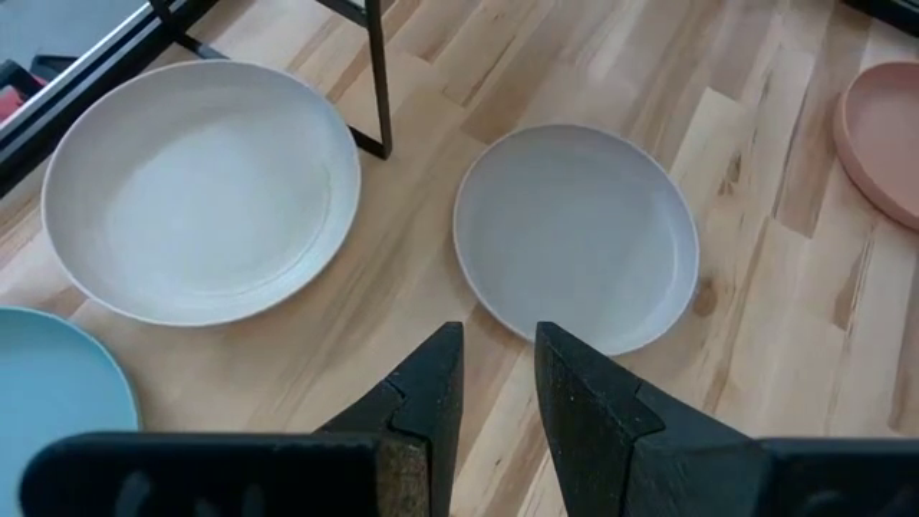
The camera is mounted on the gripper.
Seen from the camera, the grey plate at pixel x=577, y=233 lies at a depth of 365 mm.
In the left-right direction, the grey plate is displaced from the claw by 80 mm to the right.
